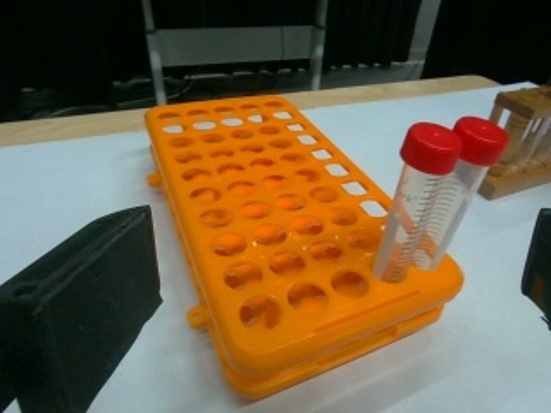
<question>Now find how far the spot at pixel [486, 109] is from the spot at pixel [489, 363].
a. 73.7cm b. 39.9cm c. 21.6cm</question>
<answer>b</answer>
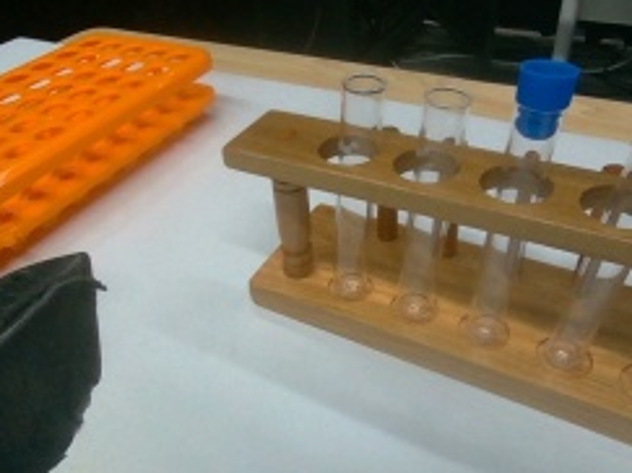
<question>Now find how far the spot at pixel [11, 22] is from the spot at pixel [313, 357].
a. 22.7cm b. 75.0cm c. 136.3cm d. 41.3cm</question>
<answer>c</answer>
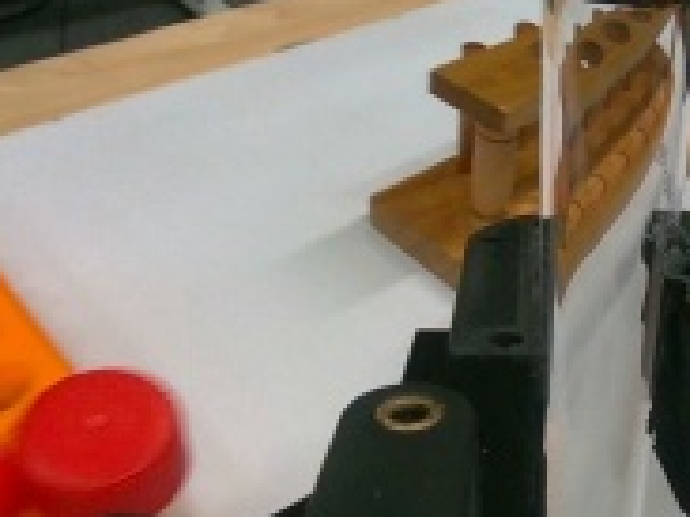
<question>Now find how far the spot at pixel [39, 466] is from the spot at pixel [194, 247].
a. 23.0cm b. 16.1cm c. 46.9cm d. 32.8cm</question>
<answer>a</answer>
